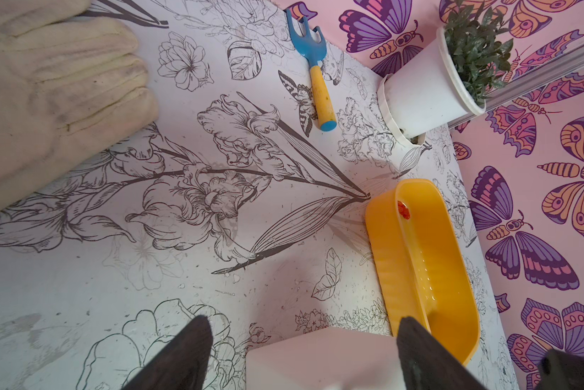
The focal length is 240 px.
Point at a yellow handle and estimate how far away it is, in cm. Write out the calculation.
Position in the image: (321, 95)
Opposite edges: (315, 66), (329, 130)
Apparent size = √((329 - 315)² + (130 - 66)²) = 66 px
Physical size ≈ 10.5 cm
Depth = focal length × physical size / apparent size = 240 × 10.5 / 66 = 38.2 cm
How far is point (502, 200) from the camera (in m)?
0.68
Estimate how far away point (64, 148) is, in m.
0.17
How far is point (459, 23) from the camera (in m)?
0.40
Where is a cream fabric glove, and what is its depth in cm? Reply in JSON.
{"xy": [65, 98], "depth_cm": 17.8}
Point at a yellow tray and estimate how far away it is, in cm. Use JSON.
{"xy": [446, 315], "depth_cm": 41.0}
